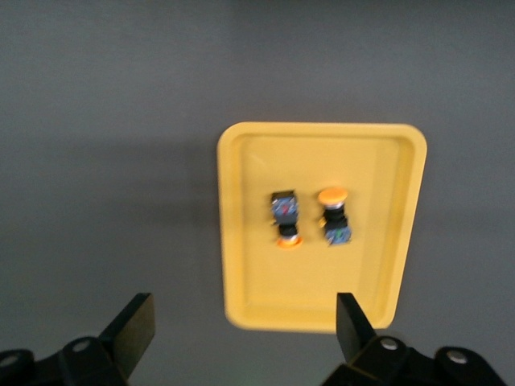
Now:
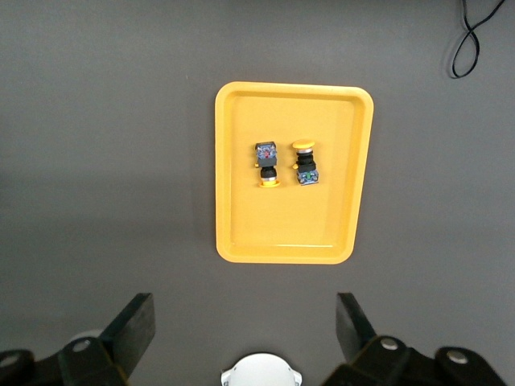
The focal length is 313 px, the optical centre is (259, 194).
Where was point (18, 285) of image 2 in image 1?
[10, 340]
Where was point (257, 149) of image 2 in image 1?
[274, 202]
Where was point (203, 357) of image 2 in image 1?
out of view
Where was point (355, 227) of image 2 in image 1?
[397, 294]
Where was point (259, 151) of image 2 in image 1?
[276, 205]
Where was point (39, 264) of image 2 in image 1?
[30, 320]
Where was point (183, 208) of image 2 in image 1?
[186, 265]
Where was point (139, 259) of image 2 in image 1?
hidden
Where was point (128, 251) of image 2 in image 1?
hidden
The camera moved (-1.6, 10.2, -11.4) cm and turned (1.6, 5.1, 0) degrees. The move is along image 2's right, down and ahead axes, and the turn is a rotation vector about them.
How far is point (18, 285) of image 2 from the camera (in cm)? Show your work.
In image 1: (10, 340)
Lens distortion: small
With the camera's turn undone = (10, 340) rotated by (-1.6, -5.1, 0) degrees = (-43, 363)
Parallax in y = 363 - 285 = 78 px
Pixels from centre = 363 - 194 = 169 px
Depth = (focal length * move down - pixels from centre * move ahead) / parallax = (313 * 10.2 - 169 * (-11.4)) / 78 = (3192.6 - (-1926.6)) / 78 = 5119.2 / 78 = 65.6 cm
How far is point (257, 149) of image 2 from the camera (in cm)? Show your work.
In image 1: (274, 202)
Lens distortion: small
With the camera's turn undone = (274, 202) rotated by (-1.6, -5.1, 0) degrees = (246, 211)
Parallax in y = 211 - 149 = 62 px
Pixels from centre = 211 - 194 = 17 px
Depth = (focal length * move down - pixels from centre * move ahead) / parallax = (313 * 10.2 - 17 * (-11.4)) / 62 = (3192.6 - (-193.8)) / 62 = 3386.4 / 62 = 54.6 cm
